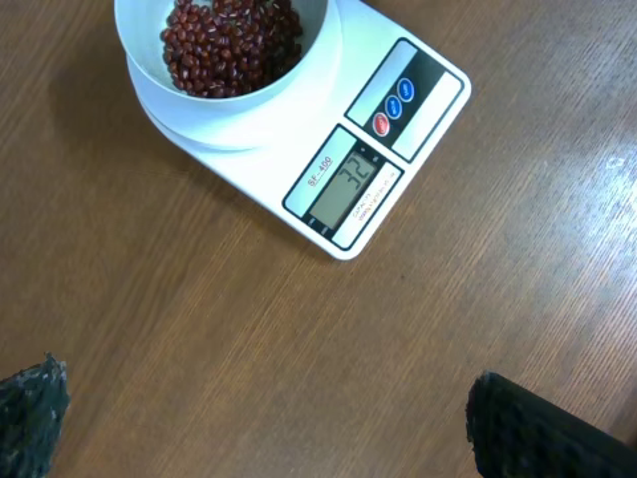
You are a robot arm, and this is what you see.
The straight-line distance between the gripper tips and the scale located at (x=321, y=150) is 0.216 m.
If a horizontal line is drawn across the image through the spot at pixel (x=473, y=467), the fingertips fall above it.
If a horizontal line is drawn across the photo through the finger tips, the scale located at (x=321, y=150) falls above it.
